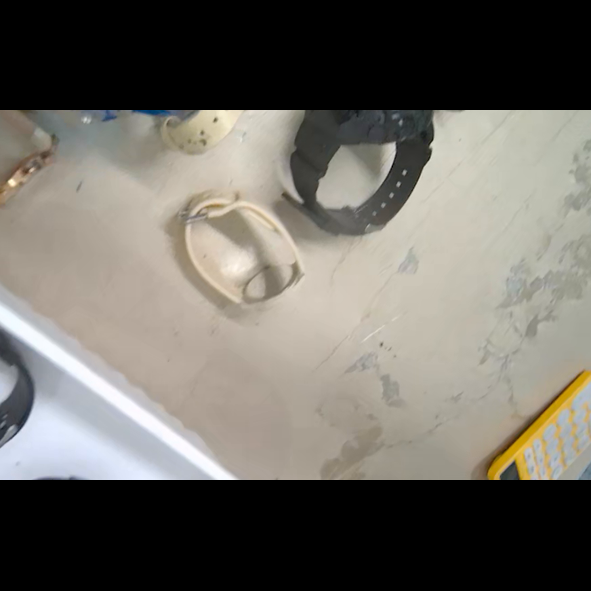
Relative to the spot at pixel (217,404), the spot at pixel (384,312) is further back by 4.5 centimeters.
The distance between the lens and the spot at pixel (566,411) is 47.2 centimeters.
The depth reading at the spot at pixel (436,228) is 33.2 centimeters.
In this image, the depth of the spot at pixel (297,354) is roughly 30.8 centimeters.
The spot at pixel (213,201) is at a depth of 22.4 centimeters.
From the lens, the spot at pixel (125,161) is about 21.5 centimeters away.
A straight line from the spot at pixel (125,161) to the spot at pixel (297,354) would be 15.9 centimeters long.
